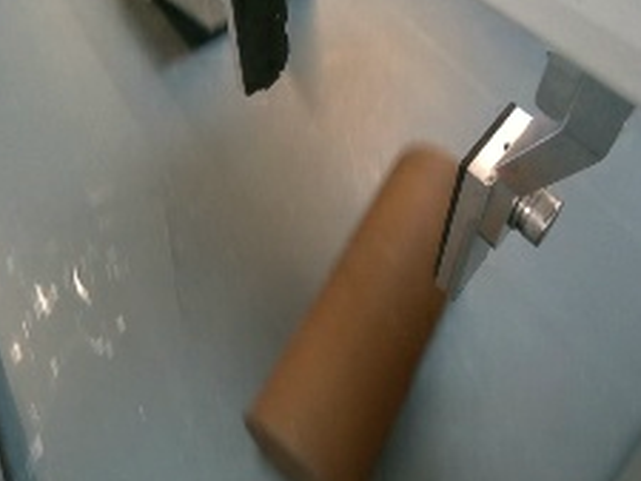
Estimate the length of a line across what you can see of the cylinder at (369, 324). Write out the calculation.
Real size ≈ 3.7 cm
Edges: (317, 299), (422, 351)
Size in the image = sqrt((422 - 317)^2 + (351 - 299)^2) = 117 px
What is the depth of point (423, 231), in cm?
15.5
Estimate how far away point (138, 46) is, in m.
0.258
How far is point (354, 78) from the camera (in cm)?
24.6
